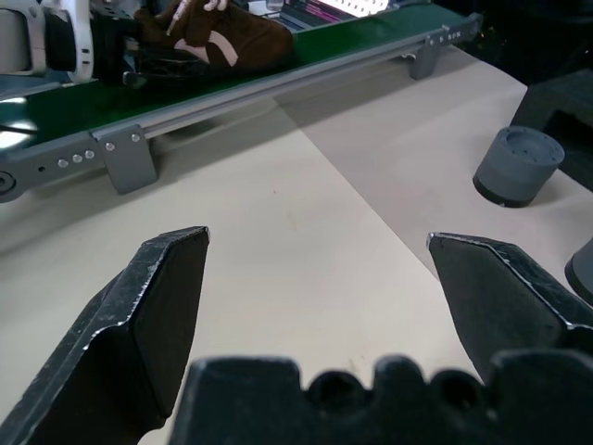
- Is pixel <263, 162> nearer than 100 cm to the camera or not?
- yes
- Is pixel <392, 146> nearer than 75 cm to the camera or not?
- yes
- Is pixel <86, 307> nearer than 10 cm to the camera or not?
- yes
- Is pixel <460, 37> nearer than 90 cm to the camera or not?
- yes
